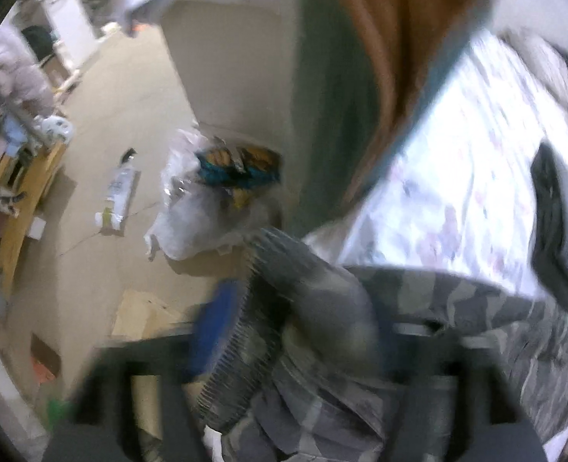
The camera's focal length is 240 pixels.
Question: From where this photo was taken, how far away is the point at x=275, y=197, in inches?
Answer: 23.6

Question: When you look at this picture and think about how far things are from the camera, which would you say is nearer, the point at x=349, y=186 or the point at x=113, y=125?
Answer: point at x=349, y=186

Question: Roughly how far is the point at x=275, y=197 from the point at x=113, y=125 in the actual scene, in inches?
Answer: 35.7

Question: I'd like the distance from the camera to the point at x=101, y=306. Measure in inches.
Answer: 23.3

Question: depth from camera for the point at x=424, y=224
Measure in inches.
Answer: 6.6

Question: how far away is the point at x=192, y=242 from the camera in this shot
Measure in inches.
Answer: 23.4

